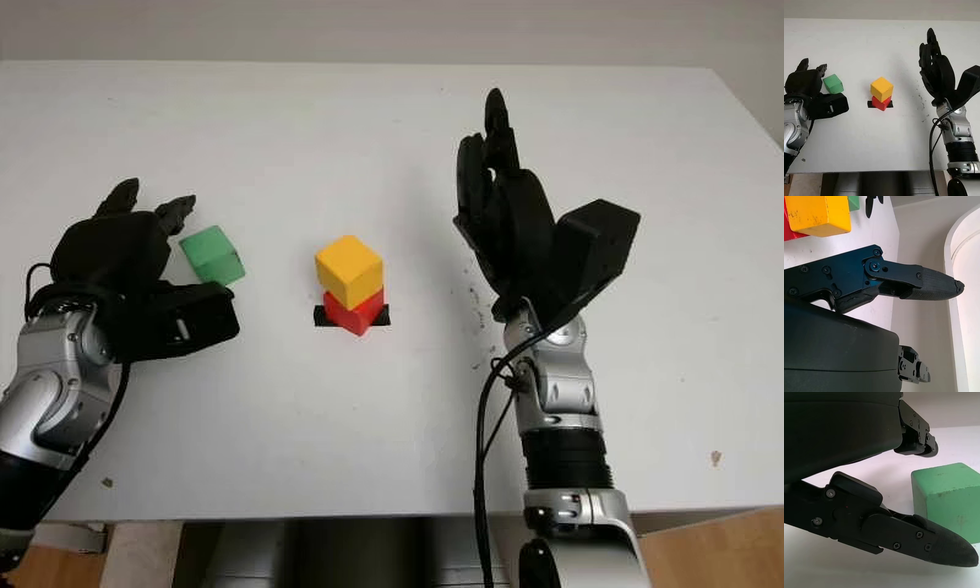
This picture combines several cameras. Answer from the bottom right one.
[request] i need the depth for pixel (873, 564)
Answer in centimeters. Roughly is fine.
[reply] 14
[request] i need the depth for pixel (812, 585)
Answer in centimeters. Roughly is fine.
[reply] 13
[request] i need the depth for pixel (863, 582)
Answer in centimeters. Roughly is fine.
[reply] 12
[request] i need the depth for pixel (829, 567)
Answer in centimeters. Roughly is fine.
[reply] 14
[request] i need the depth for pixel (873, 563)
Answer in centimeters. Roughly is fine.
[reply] 14
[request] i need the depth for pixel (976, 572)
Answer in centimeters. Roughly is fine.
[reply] 12
